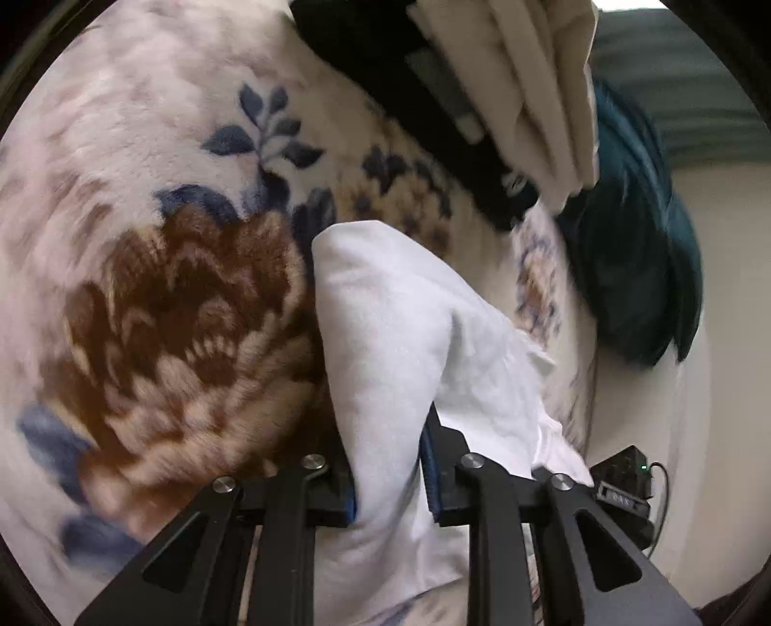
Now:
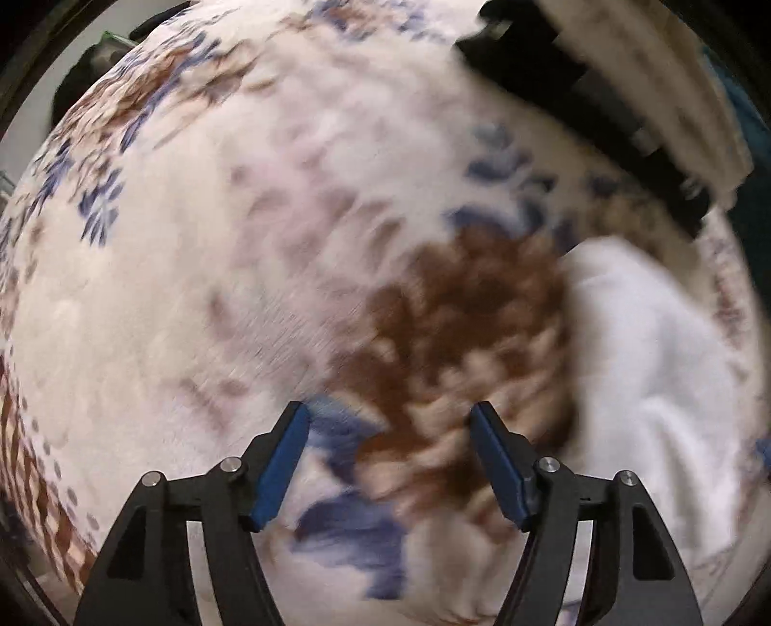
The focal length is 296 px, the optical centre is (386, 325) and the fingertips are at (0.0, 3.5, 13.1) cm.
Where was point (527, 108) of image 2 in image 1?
[333, 78]
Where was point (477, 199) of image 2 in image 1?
[209, 174]
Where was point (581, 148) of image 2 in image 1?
[380, 125]
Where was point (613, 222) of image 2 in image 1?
[388, 206]
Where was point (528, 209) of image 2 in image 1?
[270, 187]
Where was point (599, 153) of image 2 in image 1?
[403, 133]
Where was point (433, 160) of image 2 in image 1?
[174, 127]
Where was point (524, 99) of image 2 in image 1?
[334, 68]
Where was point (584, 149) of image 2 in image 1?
[383, 128]
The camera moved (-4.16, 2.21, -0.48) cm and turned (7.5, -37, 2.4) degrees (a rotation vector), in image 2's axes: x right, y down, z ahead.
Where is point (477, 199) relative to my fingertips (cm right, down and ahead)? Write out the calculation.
In image 1: (209, 174)
Lens distortion: too large to triangulate
Depth by eye ≈ 14.3 cm
Right of the camera ≈ 4.9 cm
Down from the camera ≈ -6.8 cm
Offset = (right, down, depth) - fingertips = (4.9, -6.8, 14.3) - (0.0, 3.5, 13.1) = (4.9, -10.3, 1.2) cm
Between the fingers? no
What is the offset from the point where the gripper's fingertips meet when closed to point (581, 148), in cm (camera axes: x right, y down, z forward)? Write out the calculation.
In image 1: (380, 125)
Lens distortion: too large to triangulate
Depth by eye ≈ 16.2 cm
Right of the camera ≈ 15.2 cm
Down from the camera ≈ -13.9 cm
Offset = (right, down, depth) - fingertips = (15.2, -13.9, 16.2) - (0.0, 3.5, 13.1) = (15.2, -17.4, 3.1) cm
Between the fingers? no
